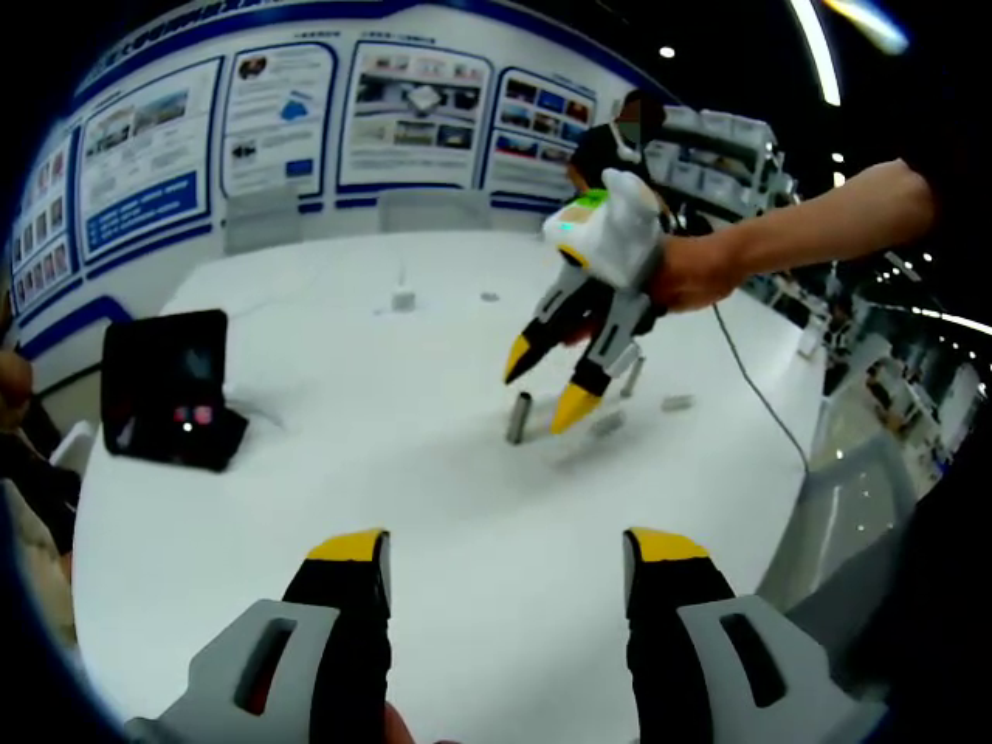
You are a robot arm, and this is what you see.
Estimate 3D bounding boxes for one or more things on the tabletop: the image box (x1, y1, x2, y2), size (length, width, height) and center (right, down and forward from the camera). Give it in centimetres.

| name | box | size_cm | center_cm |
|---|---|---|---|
| gray metal cylinder | [507, 392, 532, 445] | [1.6, 0.8, 5.4] | [2.0, 4.8, 30.1] |

